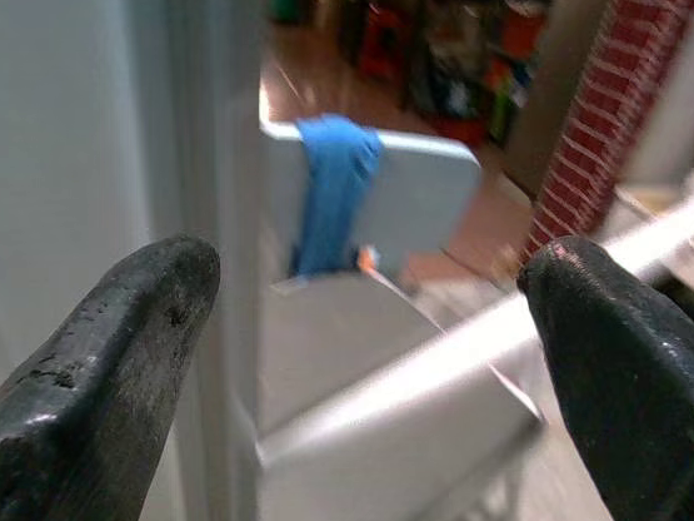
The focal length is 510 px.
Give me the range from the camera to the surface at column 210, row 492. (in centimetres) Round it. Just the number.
29
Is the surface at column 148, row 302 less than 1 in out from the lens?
Nope
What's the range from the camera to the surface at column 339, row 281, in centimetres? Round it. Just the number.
81
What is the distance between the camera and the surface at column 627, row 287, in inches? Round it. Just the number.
3
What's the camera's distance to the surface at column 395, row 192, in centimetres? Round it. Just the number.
77
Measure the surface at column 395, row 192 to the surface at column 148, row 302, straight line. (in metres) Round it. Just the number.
0.71
